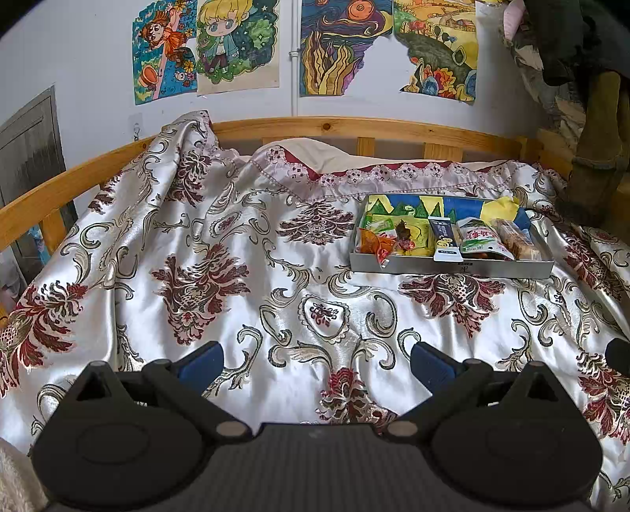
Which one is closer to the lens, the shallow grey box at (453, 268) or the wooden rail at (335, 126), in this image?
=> shallow grey box
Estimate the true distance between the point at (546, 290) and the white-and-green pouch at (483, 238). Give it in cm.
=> 13.9
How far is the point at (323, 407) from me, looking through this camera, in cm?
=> 25.5
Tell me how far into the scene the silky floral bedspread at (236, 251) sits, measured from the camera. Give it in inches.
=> 16.9
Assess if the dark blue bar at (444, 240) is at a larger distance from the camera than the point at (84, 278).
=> Yes.
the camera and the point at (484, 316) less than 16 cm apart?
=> No.
